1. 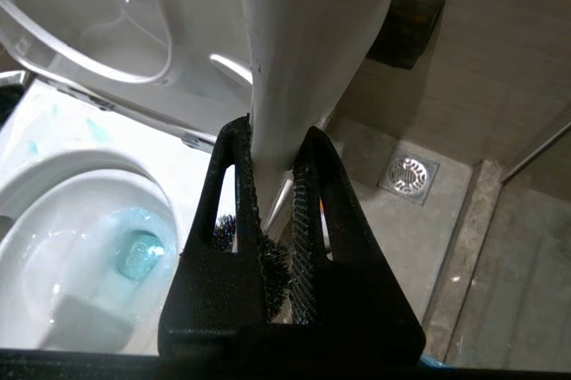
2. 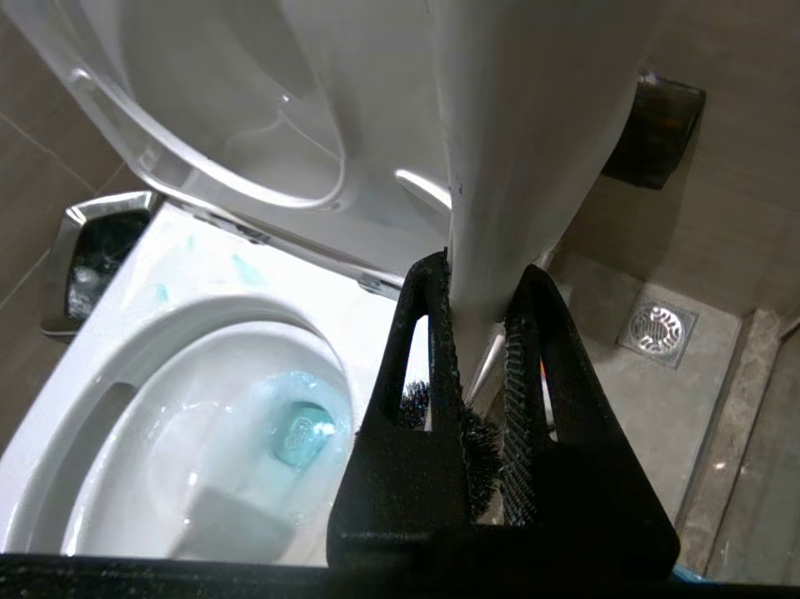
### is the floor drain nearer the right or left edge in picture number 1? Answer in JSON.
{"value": "right"}

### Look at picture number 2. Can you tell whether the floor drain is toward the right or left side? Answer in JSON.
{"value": "right"}

